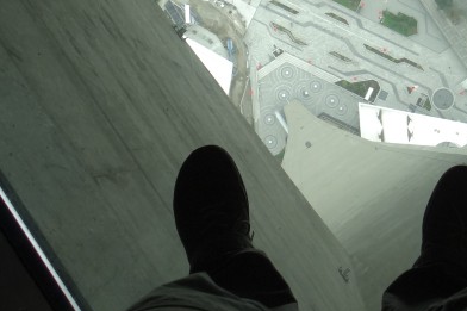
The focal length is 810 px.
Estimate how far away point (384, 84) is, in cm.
221.0
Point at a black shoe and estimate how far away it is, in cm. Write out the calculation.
Position in the image: (211, 209)
Endpoints: (207, 145), (213, 266)
Apparent span = sqrt((213 - 207)^2 + (266 - 145)^2) = 121 px
Actual span: about 24.0 cm
Distance = focal length * actual span / apparent span = 810 * 24.0 / 121 = 160.7 cm
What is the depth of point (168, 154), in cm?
185.6
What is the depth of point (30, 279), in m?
1.509
